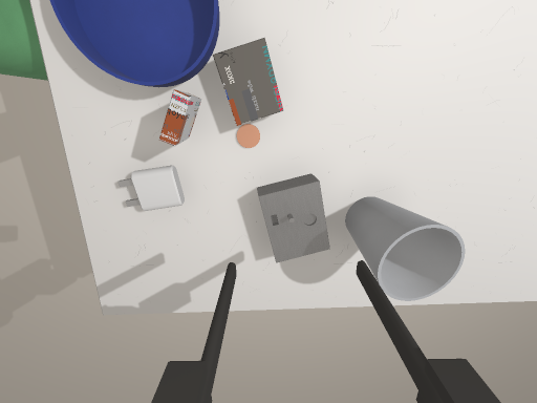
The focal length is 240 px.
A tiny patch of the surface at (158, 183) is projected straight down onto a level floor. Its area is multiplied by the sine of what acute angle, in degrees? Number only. 90
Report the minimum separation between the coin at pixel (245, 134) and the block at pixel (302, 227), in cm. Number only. 4.4
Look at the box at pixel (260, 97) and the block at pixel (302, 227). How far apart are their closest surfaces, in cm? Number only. 7.1
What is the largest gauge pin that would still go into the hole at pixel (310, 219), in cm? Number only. 1.4
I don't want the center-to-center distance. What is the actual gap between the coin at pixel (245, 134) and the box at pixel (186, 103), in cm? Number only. 4.2
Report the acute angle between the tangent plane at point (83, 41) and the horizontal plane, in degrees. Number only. 88
